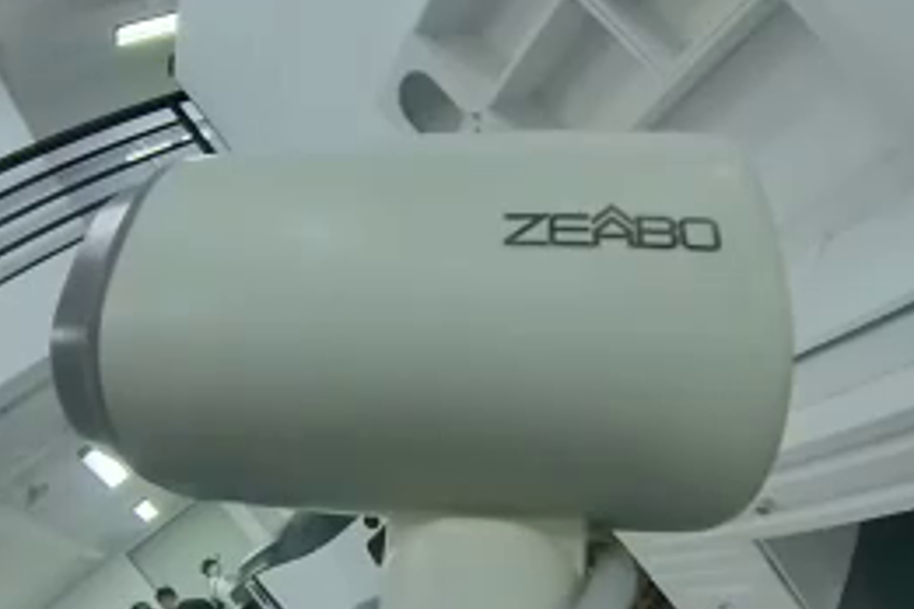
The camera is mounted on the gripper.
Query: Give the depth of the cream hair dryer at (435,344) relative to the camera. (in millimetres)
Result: 80 mm
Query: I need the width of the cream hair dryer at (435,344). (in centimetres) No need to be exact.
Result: 7 cm
